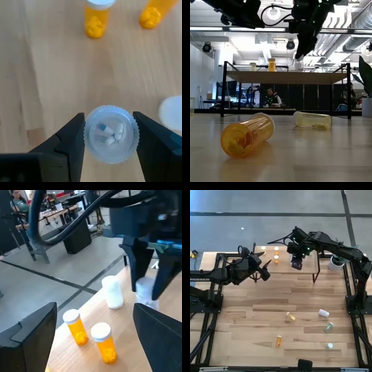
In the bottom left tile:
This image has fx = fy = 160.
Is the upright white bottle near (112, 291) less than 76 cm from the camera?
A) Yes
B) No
A) Yes
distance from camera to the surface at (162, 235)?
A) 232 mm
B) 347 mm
A) 232 mm
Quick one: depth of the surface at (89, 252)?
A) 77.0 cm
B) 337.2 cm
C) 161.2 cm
B) 337.2 cm
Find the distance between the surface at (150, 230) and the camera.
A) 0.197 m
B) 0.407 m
A) 0.197 m
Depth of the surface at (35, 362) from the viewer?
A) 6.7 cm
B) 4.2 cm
A) 6.7 cm
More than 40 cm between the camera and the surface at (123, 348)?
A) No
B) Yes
A) No
